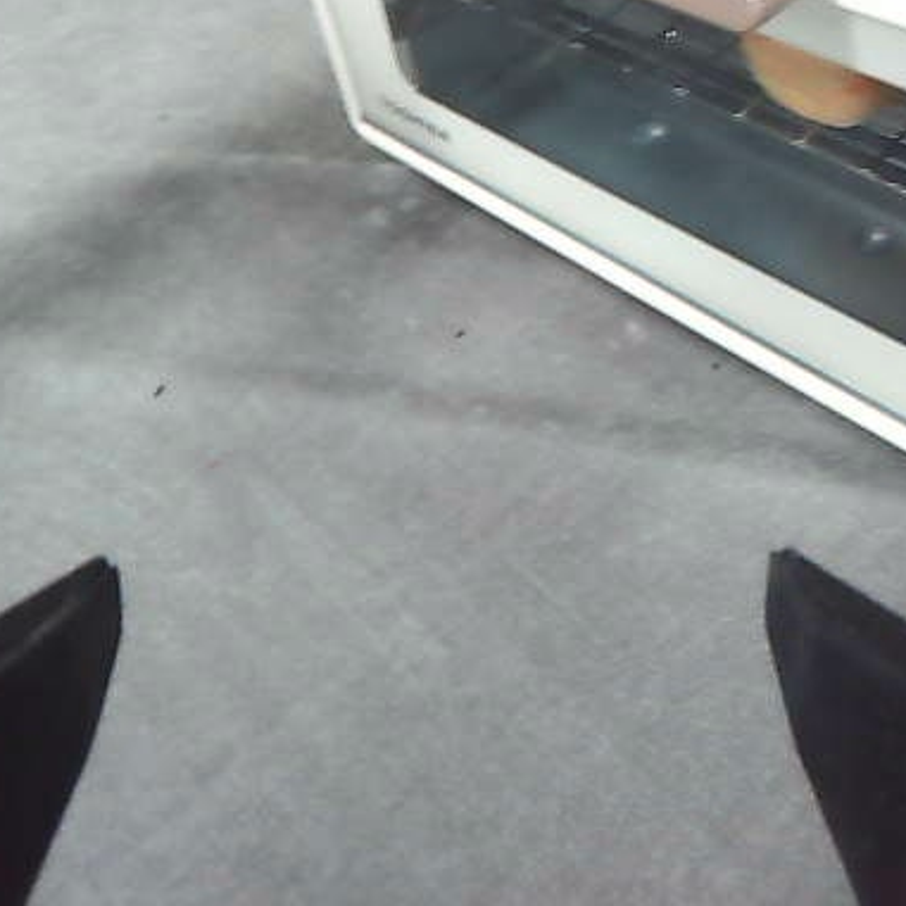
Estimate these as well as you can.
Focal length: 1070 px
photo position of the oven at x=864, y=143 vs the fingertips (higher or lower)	higher
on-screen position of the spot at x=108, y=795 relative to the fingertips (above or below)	below
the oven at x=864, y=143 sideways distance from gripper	15.1 centimetres to the right
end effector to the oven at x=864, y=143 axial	28.0 centimetres
